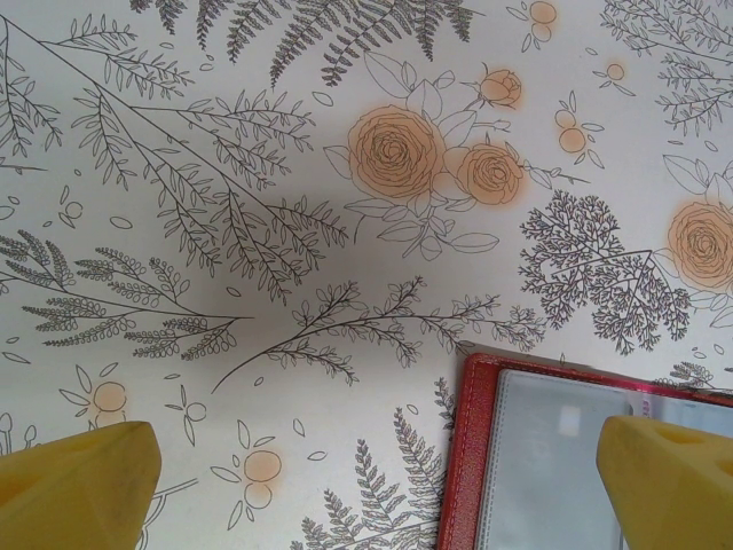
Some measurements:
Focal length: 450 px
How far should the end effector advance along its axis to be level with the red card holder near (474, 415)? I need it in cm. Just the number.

5.7

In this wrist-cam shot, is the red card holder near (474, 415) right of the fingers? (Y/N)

Y

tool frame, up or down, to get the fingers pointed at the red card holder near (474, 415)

down

